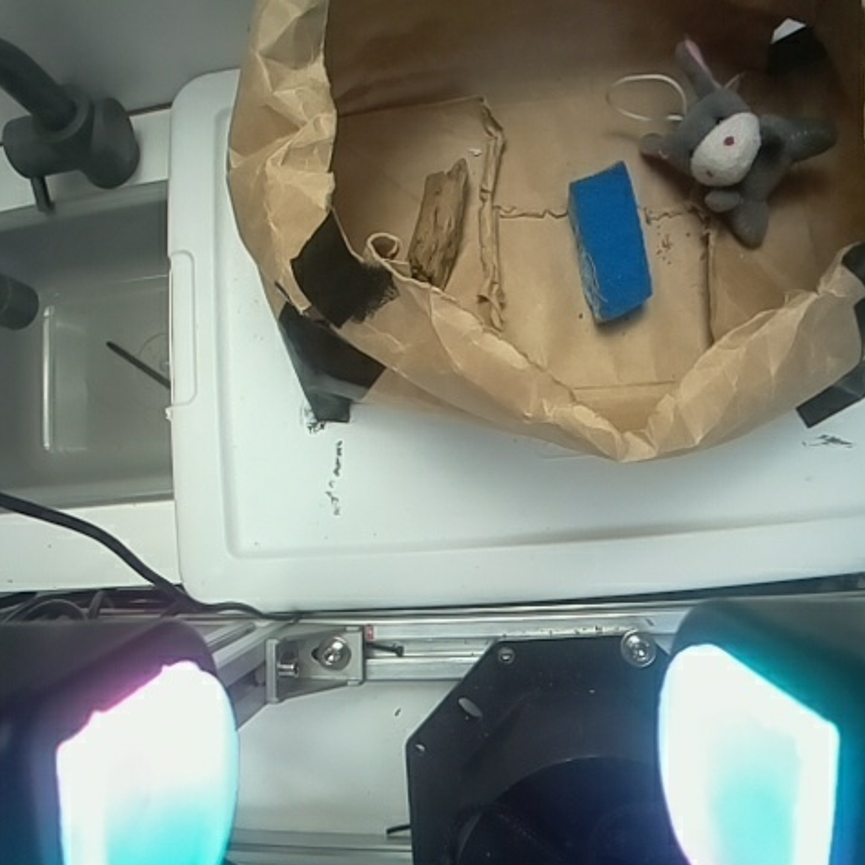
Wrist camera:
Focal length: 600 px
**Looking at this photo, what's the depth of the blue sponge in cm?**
27.1cm

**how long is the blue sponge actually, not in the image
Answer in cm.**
6.8cm

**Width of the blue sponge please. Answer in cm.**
3.0cm

